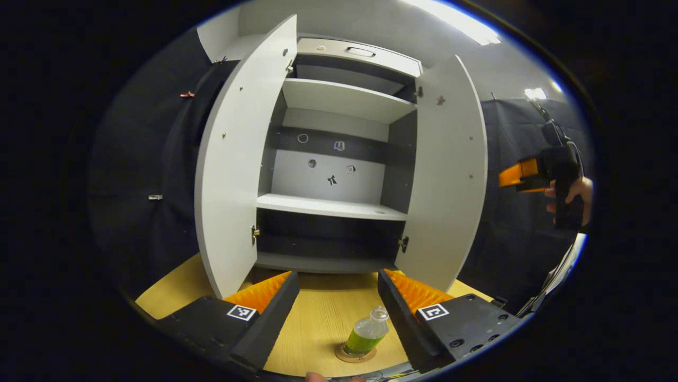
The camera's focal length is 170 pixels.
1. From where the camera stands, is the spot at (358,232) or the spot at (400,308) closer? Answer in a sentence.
Out of the spot at (358,232) and the spot at (400,308), closest to the camera is the spot at (400,308).
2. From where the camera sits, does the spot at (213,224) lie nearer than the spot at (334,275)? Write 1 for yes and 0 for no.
1
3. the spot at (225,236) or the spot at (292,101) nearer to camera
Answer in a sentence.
Comparing the spot at (225,236) with the spot at (292,101), the nearer to the camera is the spot at (225,236).
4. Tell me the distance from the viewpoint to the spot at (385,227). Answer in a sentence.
The estimated depth of the spot at (385,227) from the camera is 637mm.
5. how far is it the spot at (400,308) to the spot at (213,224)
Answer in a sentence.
As the crow flies, the spot at (400,308) to the spot at (213,224) is 268mm.
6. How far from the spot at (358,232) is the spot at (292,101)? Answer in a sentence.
Measured point to point, the spot at (292,101) and the spot at (358,232) are 706mm apart.
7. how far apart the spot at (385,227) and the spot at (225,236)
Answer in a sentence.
The actual distance between the spot at (385,227) and the spot at (225,236) is close to 554mm.
